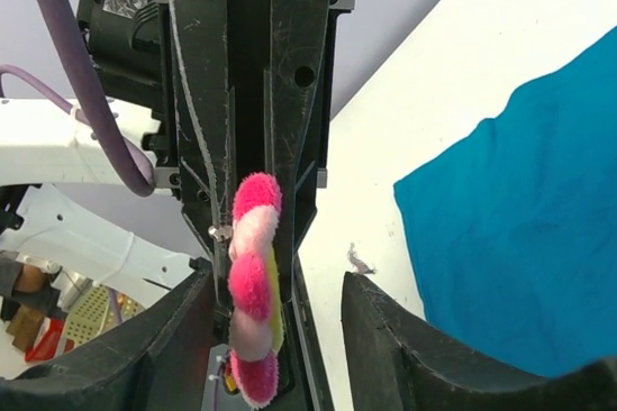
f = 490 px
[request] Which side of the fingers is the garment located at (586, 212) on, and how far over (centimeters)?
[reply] About 23.6 cm to the right, I think.
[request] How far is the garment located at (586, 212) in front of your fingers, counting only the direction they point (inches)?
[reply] 6.4 in more.
